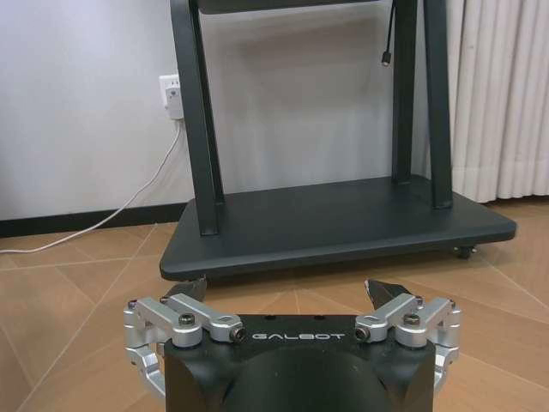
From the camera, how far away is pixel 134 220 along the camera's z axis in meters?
1.056

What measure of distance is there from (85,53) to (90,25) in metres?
0.073

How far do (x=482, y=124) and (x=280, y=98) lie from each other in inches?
20.84

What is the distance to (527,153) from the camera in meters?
0.872

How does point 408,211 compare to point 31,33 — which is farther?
point 31,33

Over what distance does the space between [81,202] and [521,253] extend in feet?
3.850

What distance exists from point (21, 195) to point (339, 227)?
0.967 meters

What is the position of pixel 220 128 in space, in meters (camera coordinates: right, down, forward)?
(-0.146, -0.235, 0.976)

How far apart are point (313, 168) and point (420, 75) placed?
0.377m

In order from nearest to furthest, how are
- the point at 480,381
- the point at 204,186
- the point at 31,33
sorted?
the point at 480,381 < the point at 204,186 < the point at 31,33

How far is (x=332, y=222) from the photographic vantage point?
726 millimetres

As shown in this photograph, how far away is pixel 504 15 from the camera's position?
0.768 metres

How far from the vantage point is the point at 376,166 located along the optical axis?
1.027m

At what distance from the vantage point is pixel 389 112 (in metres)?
0.976

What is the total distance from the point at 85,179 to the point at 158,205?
0.750 ft

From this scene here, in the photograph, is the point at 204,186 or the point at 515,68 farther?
the point at 515,68

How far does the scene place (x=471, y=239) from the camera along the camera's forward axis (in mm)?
625

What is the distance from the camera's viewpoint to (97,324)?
60.4 centimetres

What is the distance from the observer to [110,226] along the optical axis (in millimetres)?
1054

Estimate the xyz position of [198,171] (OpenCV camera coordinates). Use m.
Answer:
(-0.149, -0.078, 0.697)

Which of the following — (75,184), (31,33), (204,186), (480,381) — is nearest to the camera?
(480,381)

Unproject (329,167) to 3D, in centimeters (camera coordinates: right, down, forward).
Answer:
(18.2, -12.6, 102.4)
